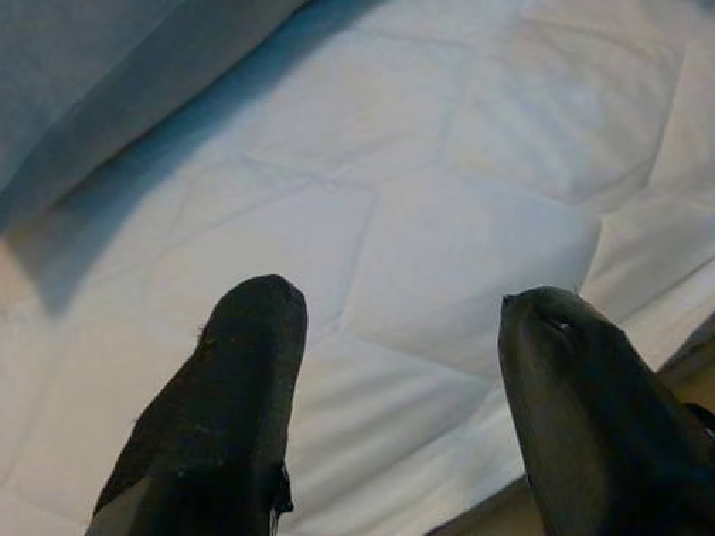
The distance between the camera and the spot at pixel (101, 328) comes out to 33 centimetres.
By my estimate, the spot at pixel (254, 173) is 35 centimetres from the camera.
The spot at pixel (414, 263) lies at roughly 32 centimetres from the camera.
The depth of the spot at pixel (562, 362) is 8 centimetres.
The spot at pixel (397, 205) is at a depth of 33 centimetres.
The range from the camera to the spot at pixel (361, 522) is 33 centimetres.
